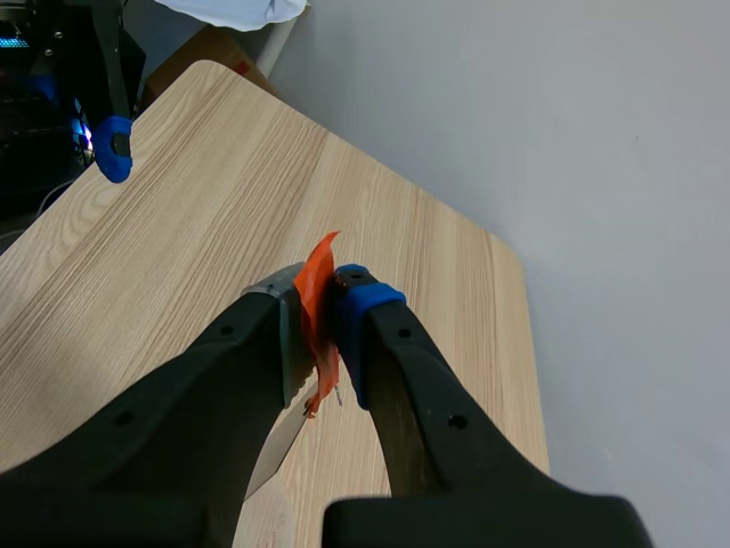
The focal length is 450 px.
The spot at pixel x=613, y=372 has a depth from the camera of seventy-five centimetres.
The distance from the camera to the spot at pixel x=53, y=416 is thirty centimetres.
Looking at the spot at pixel x=606, y=295 and the spot at pixel x=264, y=309, what sits nearer the lens is the spot at pixel x=264, y=309.
The Euclidean distance from the spot at pixel x=688, y=211 to the spot at pixel x=53, y=416 measures seventy-five centimetres.
